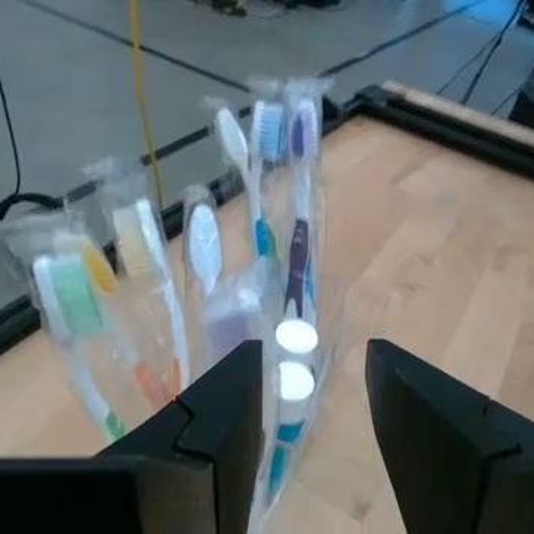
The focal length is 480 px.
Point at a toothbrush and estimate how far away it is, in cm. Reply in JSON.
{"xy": [295, 333], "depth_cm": 24.7}
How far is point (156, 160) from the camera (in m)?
2.176
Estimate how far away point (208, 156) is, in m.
2.280
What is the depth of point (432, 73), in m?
3.496
